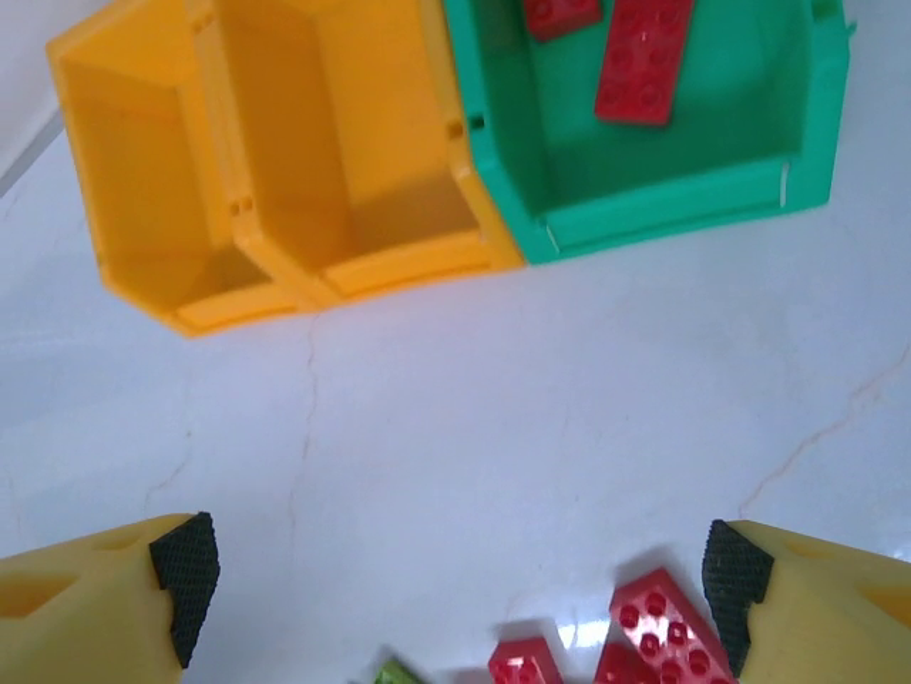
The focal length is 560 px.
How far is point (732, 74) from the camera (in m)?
0.240
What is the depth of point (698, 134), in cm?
24.9
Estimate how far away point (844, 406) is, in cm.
24.4
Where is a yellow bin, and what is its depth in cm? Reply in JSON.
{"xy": [271, 148], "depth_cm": 27.9}
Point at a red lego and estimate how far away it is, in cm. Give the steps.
Pixel: (646, 39)
Edges: (606, 52), (679, 66)
Size in pixels = sqrt((679 - 606)^2 + (66 - 52)^2) = 74 px
Real size ≈ 3.1 cm
Depth = focal length * real size / size in pixels = 560 * 3.1 / 74 = 23.5 cm
